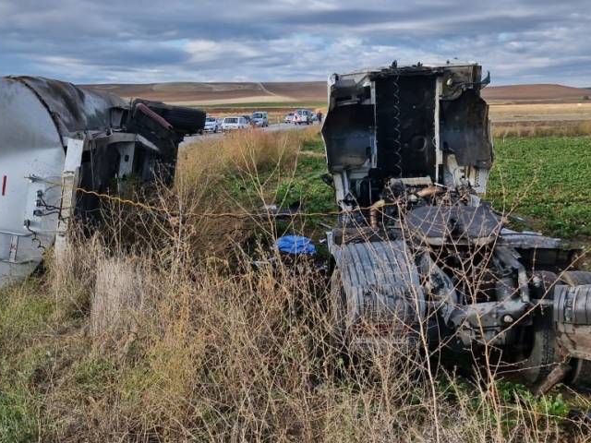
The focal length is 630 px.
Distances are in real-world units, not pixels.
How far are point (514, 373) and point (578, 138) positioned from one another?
2950 cm

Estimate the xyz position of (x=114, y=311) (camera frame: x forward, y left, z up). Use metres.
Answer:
(4.84, 1.41, -0.70)

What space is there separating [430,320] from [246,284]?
1432 millimetres

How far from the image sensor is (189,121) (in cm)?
984

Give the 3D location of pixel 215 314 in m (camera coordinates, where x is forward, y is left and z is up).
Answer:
(4.06, 0.51, -0.60)

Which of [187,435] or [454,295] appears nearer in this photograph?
[187,435]

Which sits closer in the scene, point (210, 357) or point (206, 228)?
point (210, 357)

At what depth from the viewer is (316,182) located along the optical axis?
1568 cm

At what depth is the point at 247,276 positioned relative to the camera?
418 cm

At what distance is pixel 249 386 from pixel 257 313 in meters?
0.64

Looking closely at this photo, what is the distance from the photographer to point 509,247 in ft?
16.6

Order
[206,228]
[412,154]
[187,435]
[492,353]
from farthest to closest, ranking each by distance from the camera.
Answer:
[412,154], [206,228], [492,353], [187,435]

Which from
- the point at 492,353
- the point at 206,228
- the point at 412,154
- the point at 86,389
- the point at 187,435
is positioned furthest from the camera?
the point at 412,154

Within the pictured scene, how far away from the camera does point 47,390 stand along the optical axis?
423 centimetres

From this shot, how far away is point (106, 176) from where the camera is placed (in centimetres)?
730

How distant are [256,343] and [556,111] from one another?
8486 centimetres

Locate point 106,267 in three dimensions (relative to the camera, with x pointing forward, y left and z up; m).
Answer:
(5.50, 1.67, -0.41)

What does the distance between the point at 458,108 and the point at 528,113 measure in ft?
236

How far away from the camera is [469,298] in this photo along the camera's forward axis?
189 inches

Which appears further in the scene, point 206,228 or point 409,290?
point 206,228

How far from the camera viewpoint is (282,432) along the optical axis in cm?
321

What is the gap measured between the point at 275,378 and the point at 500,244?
2.29 meters

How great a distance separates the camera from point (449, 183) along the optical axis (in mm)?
7752
